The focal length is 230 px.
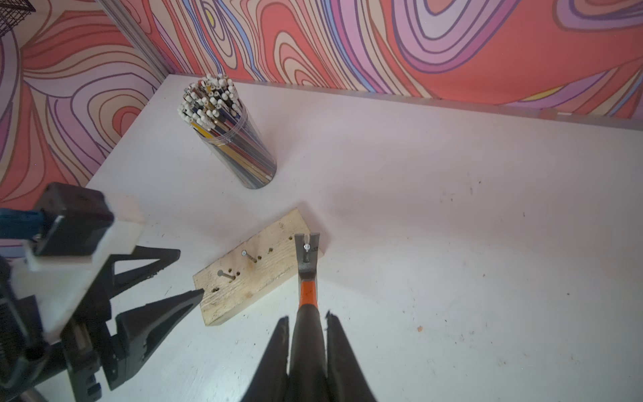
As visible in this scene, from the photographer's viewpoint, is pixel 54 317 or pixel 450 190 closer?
pixel 54 317

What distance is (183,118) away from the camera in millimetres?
305

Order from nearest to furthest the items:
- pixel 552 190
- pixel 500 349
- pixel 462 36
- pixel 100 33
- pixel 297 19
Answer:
pixel 500 349 < pixel 552 190 < pixel 462 36 < pixel 297 19 < pixel 100 33

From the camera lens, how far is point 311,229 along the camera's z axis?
402 mm

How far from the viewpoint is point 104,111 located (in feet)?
1.943

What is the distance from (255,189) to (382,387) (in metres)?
0.364

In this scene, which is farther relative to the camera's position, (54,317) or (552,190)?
(552,190)

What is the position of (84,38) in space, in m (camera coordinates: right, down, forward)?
(-0.529, -0.357, 0.526)

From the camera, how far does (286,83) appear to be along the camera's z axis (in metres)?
0.594

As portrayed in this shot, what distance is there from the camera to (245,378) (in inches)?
13.02

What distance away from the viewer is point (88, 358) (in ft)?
0.506

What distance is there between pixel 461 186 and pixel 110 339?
18.67 inches

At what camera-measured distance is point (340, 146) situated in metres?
0.460

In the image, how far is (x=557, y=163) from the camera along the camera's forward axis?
36.2 cm

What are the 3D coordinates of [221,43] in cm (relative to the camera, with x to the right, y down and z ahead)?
(-22.4, -36.7, 56.3)

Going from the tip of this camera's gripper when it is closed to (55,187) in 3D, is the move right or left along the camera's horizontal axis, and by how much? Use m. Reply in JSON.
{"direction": "left", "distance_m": 0.151}

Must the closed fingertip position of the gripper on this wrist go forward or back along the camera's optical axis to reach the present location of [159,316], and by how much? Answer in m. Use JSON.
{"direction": "forward", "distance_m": 0.098}

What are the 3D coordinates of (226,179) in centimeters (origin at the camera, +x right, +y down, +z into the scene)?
(-18.2, -4.3, 48.6)

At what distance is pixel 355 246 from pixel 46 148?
70.8 centimetres

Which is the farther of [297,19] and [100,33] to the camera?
[100,33]

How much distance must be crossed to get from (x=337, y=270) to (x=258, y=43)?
50.5 cm

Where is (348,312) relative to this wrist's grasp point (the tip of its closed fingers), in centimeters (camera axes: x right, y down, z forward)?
(5.6, 10.6, 24.2)

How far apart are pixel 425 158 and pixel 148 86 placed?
2.582 feet

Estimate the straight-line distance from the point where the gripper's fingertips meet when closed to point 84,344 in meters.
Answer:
0.173

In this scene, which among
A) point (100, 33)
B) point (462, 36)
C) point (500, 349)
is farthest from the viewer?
point (100, 33)

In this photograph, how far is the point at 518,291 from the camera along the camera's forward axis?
0.306 m

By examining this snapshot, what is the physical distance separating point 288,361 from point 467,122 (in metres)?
0.501
